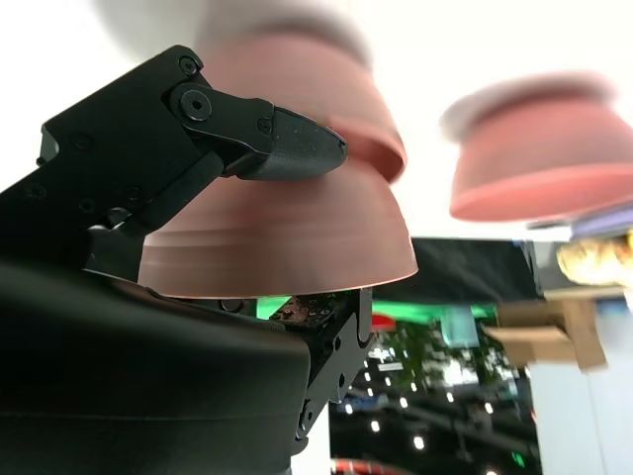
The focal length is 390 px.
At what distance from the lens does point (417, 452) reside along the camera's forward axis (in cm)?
409.8

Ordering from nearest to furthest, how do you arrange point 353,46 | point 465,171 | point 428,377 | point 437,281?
point 353,46, point 465,171, point 437,281, point 428,377

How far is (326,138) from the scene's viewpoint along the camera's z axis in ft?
0.380

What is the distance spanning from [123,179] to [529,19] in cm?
19.2

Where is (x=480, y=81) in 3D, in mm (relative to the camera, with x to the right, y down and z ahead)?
(93, -92, 225)

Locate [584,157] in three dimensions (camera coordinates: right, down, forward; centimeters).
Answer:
(13.6, -4.2, 19.9)

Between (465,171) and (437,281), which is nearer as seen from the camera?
(465,171)

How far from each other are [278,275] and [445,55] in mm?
154

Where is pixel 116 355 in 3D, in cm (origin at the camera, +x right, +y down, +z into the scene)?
(-2.9, 1.6, 5.5)

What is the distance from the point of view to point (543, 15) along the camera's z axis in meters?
0.175

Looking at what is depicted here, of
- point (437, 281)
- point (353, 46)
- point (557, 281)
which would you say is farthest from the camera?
point (557, 281)

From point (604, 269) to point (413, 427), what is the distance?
421.7 cm

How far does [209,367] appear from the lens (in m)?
0.064

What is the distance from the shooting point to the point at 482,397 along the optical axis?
3755mm

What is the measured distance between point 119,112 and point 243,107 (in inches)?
1.13

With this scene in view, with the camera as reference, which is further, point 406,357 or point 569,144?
point 406,357

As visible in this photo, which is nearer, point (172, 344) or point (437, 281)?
point (172, 344)

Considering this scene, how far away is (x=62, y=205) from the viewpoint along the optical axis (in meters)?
0.064

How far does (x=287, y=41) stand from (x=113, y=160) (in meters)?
0.121

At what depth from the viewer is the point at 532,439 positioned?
3460mm

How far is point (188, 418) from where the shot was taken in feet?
0.204

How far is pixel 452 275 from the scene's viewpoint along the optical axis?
2.791ft

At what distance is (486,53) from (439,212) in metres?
0.301
